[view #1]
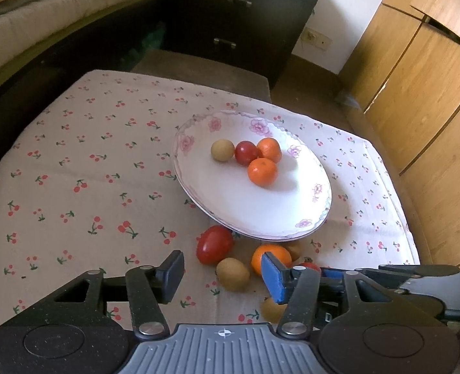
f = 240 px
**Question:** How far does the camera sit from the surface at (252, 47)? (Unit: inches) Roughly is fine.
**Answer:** about 35 inches

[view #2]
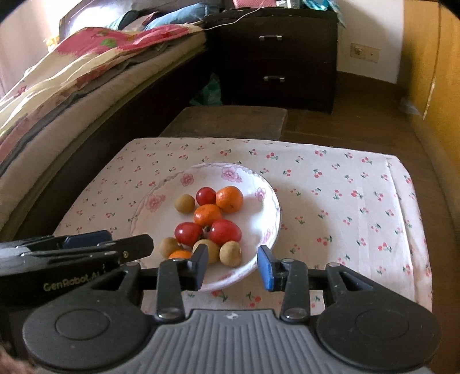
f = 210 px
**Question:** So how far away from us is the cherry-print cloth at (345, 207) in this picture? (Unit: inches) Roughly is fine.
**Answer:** about 10 inches

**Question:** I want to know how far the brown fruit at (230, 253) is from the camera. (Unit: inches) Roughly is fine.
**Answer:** about 9 inches

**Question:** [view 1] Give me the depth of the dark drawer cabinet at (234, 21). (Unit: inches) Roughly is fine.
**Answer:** about 31 inches

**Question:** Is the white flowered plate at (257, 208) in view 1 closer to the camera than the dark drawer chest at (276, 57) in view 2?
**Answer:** yes

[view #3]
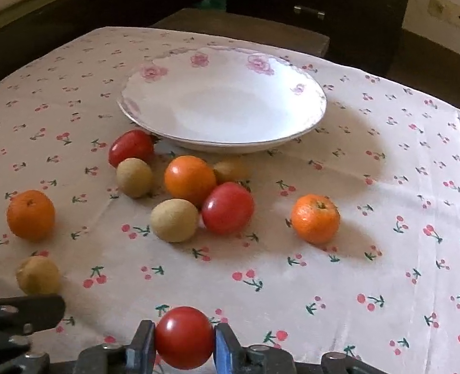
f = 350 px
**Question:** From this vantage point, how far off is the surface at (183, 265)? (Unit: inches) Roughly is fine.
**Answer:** about 8 inches

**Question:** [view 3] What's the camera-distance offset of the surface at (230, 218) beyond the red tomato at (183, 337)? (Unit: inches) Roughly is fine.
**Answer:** about 4 inches

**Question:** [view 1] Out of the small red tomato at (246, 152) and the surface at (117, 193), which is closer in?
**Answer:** the surface at (117, 193)

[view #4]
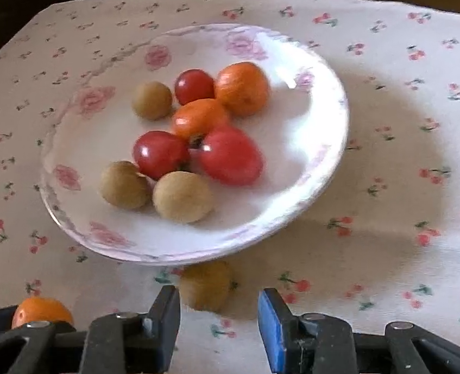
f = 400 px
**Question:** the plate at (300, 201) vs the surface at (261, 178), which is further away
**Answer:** the surface at (261, 178)

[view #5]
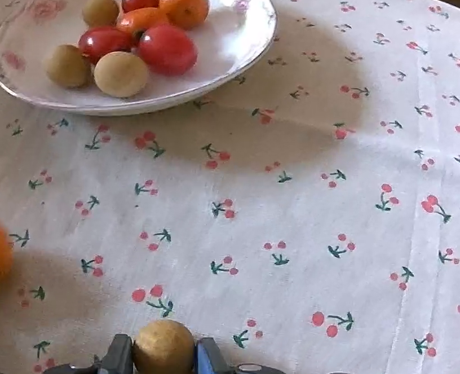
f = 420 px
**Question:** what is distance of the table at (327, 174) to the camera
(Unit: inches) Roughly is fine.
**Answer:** about 9 inches

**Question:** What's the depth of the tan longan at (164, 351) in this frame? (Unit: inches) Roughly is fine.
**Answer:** about 5 inches

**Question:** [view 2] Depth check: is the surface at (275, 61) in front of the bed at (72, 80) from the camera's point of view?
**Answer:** no

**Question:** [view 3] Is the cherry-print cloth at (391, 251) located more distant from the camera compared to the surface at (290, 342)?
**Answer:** yes

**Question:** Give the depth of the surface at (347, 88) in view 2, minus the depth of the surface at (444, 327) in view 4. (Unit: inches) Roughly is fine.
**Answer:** 34 inches

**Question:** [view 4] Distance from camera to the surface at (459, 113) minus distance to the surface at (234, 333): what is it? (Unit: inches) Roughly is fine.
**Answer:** about 2 inches

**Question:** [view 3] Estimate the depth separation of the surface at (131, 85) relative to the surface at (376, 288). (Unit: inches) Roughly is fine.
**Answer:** about 4 inches

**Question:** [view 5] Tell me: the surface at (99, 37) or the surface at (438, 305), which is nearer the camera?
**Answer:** the surface at (438, 305)

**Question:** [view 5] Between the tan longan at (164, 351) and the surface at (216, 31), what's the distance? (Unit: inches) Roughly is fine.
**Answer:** about 9 inches

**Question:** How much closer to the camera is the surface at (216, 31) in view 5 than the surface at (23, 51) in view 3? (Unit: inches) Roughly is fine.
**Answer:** 6 inches

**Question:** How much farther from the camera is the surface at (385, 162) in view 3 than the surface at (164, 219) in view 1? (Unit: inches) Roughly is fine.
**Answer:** 3 inches

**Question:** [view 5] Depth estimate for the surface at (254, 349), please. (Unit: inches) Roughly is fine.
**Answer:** about 7 inches

